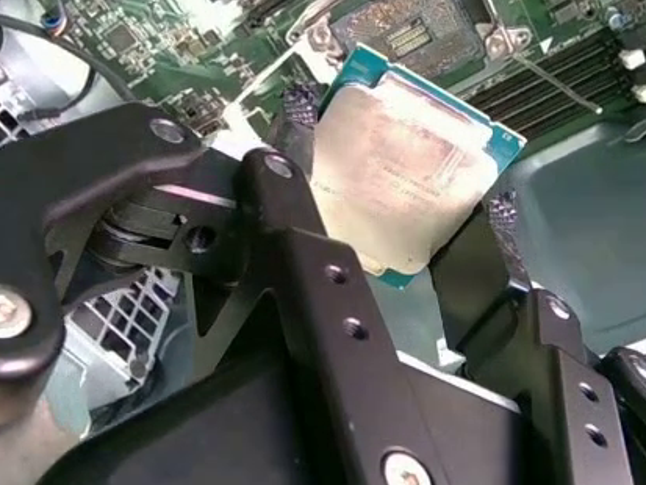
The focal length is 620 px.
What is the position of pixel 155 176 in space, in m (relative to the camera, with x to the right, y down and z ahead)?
(-0.026, -0.010, 0.096)

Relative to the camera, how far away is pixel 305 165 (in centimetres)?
12.5

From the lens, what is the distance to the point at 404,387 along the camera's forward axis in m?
0.074

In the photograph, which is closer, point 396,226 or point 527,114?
point 396,226

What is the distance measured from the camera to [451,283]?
14.7 cm

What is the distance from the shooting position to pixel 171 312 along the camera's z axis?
15.42 inches

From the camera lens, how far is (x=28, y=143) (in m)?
0.085

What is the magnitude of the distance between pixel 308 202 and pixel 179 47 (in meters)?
0.230

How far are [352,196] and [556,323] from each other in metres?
0.054

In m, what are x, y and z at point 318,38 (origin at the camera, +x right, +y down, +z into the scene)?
(-0.002, -0.097, 0.292)

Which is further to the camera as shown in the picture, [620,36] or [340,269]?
[620,36]

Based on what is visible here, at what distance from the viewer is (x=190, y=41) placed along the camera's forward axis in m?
0.304

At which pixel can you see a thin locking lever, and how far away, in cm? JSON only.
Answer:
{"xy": [563, 85], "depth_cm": 30.4}

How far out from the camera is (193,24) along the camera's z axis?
0.298 meters

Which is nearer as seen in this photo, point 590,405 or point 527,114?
point 590,405

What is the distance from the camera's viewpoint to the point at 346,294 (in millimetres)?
84

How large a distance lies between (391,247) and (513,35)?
18.6 cm

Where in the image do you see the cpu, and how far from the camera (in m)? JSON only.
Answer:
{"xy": [409, 172], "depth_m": 0.141}

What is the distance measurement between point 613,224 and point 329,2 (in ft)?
0.536
